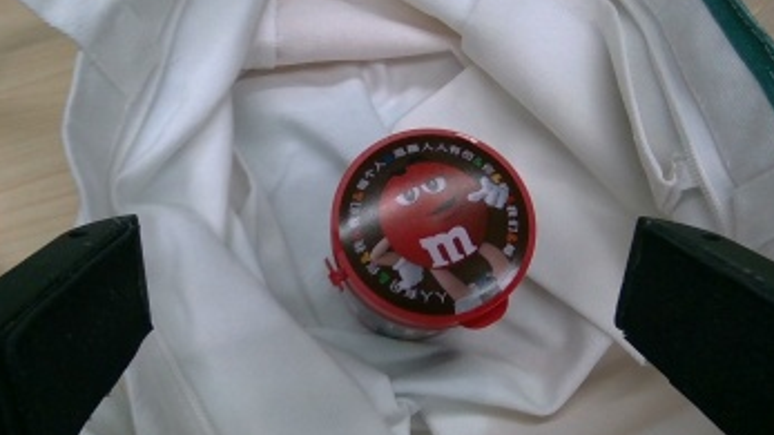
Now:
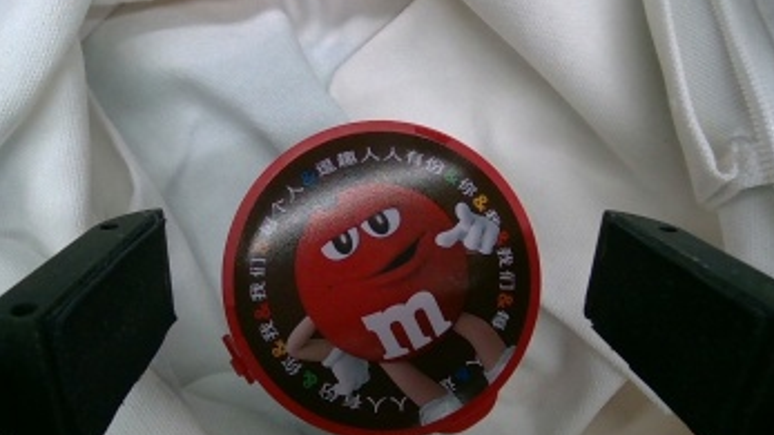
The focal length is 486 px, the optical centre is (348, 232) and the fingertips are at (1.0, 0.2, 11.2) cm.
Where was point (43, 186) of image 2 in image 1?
[202, 172]
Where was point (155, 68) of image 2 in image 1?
[269, 112]
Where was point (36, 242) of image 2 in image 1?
[193, 208]
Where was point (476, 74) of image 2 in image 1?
[500, 129]
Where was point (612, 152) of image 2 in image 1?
[599, 182]
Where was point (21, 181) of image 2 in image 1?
[187, 170]
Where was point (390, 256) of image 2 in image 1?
[438, 204]
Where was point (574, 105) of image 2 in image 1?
[570, 147]
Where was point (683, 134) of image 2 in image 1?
[642, 158]
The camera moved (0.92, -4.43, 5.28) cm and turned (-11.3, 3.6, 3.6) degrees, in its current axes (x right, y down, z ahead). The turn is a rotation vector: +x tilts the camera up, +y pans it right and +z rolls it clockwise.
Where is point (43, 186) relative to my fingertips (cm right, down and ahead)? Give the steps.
Same point in image 1: (202, 172)
Lens distortion: small
Without the rotation = (202, 172) rotated by (11.3, -3.6, -3.6) degrees = (154, 80)
Parallax in x = 154 - 43 = 111 px
Pixels from centre = 154 - 348 = -194 px
Depth = (focal length · move right - pixels from centre · move ahead) / parallax = (486 · 0.92 - (-194) · 5.28) / 111 = (447.12 - (-1024.32)) / 111 = 1471.44 / 111 = 13.3 cm
Right of the camera = (x - centre x) · depth / focal length = (43 - 348) · 13.3 / 486 = -8.3 cm
Down from the camera = (y - centre y) · depth / focal length = (186 - 232) · 13.3 / 486 = -1.3 cm
Offset = (right, down, depth) - fingertips = (-8.3, -1.3, 13.3) - (1.0, 0.2, 11.2) = (-9.3, -1.5, 2.1) cm
Between the fingers? no
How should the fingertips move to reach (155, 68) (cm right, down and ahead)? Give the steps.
Same point in image 1: (269, 112)
Lens distortion: small
Without the rotation = (269, 112) rotated by (11.3, -3.6, -3.6) degrees = (219, 8)
Parallax in x = 219 - 155 = 64 px
Pixels from centre = 219 - 348 = -129 px
Depth = (focal length · move right - pixels from centre · move ahead) / parallax = (486 · 0.92 - (-129) · 5.28) / 64 = (447.12 - (-681.12)) / 64 = 1128.24 / 64 = 17.6 cm
Right of the camera = (x - centre x) · depth / focal length = (155 - 348) · 17.6 / 486 = -7.0 cm
Down from the camera = (y - centre y) · depth / focal length = (68 - 232) · 17.6 / 486 = -5.9 cm
Offset = (right, down, depth) - fingertips = (-7.0, -5.9, 17.6) - (1.0, 0.2, 11.2) = (-8.0, -6.1, 6.4) cm
Between the fingers? no
